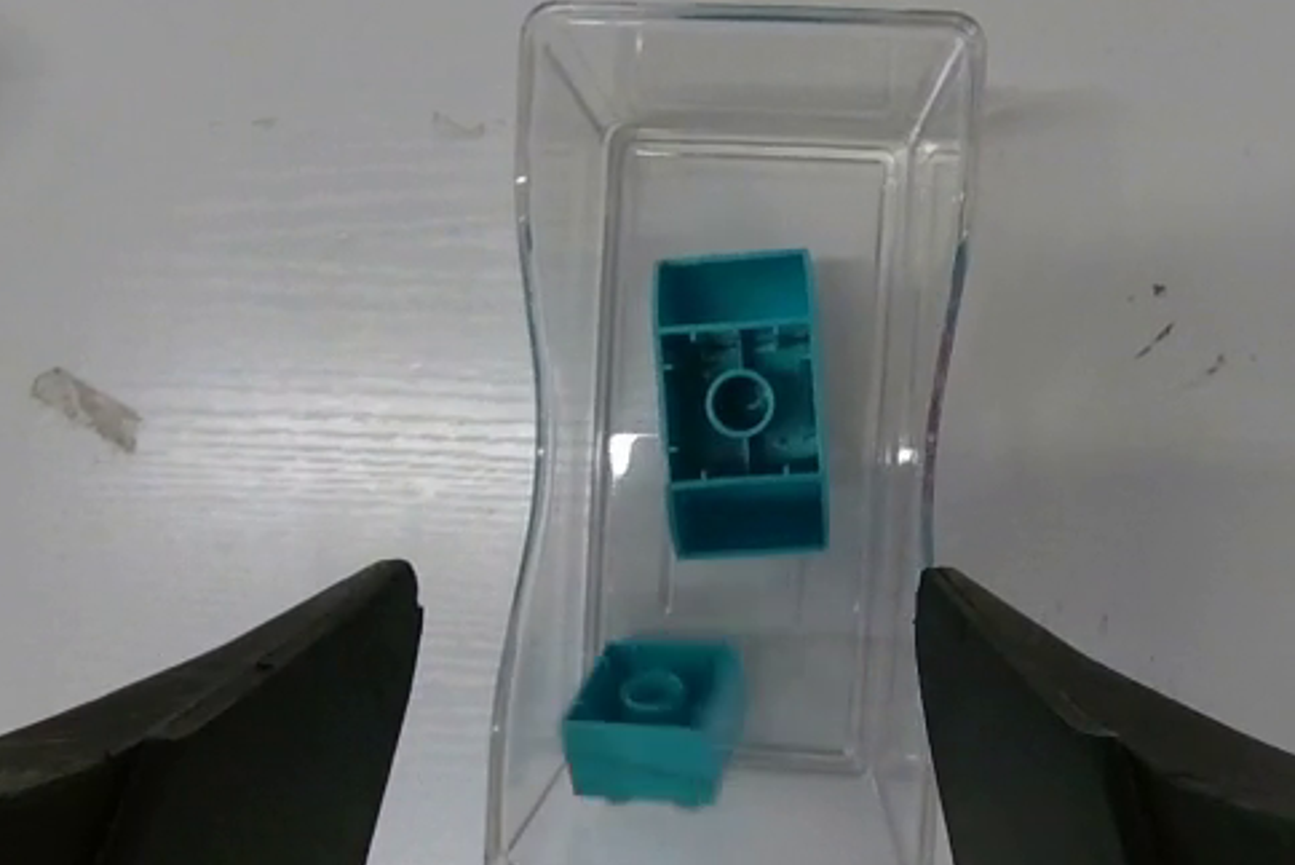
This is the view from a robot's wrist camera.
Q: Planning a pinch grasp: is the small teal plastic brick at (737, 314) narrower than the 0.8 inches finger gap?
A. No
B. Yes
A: A
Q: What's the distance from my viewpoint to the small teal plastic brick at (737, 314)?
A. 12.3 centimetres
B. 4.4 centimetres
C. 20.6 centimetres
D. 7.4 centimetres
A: C
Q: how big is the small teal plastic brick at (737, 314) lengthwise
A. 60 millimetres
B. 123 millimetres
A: A
